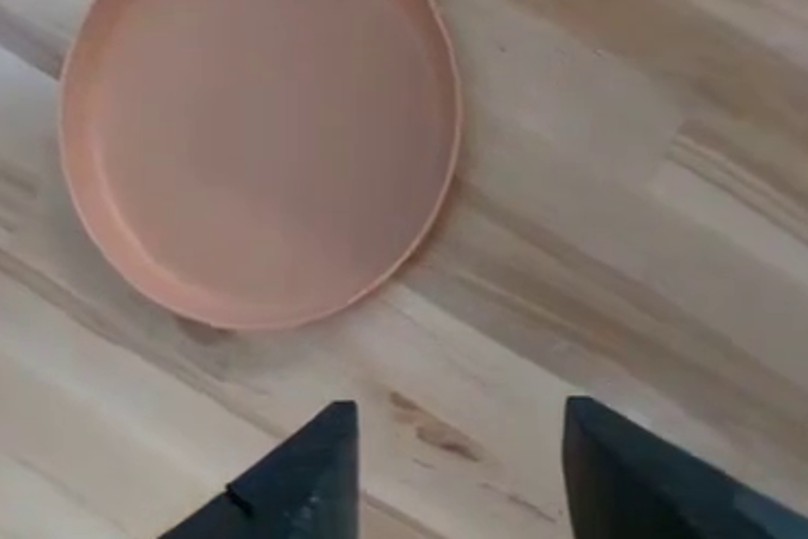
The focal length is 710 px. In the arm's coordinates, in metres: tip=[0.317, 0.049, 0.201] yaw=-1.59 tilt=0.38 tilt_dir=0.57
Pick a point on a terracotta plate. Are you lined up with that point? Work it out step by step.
Terracotta plate: pixel (261, 101)
Where the gripper would land: (523, 328)
Offset right in the picture ≈ -0.121 m
Offset up in the picture ≈ 0.105 m
Picture right, in the arm's axes = (cos(yaw), sin(yaw)) = (cos(-1.59), sin(-1.59)) = (-0.019, -1.000)
Picture up, in the arm's axes = (-sin(yaw), cos(yaw)) = (1.000, -0.019)
Move = offset right · picture right + offset up · picture up = -0.121 · (-0.019, -1.000) + 0.105 · (1.000, -0.019) = (0.107, 0.119) m
Goal = tip + move = (0.317, 0.049) + (0.107, 0.119) = (0.424, 0.168) m
Distance to move = √(0.107² + 0.119²) = 0.160 m
Lined up (within 0.02 m)? 0.160 ≥ 0.02, so no
